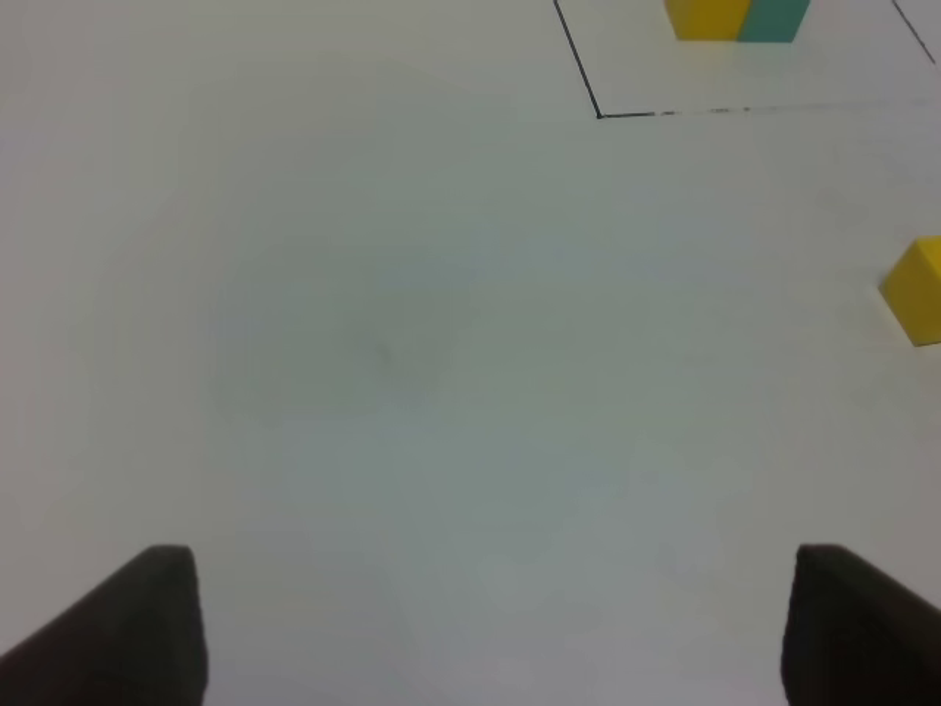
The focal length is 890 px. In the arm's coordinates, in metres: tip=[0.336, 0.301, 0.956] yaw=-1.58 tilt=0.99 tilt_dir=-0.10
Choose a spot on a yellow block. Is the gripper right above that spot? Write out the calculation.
Yellow block: pixel (913, 283)
Spot straight below the gripper: below the picture
Gap right in the picture ≈ 0.236 m
Gap up in the picture ≈ 0.224 m
Picture right, in the arm's axes = (cos(yaw), sin(yaw)) = (cos(-1.58), sin(-1.58)) = (-0.009, -1.000)
Picture up, in the arm's axes = (-sin(yaw), cos(yaw)) = (1.000, -0.009)
Move = gap right × picture right + gap up × picture up = 0.236 × (-0.009, -1.000) + 0.224 × (1.000, -0.009) = (0.222, -0.238) m
Target = tip + move = (0.336, 0.301) + (0.222, -0.238) = (0.558, 0.063) m
Length of the move = √(0.222² + (-0.238)²) = 0.325 m
Lined up (within 0.02 m)? 0.325 ≥ 0.02, so no
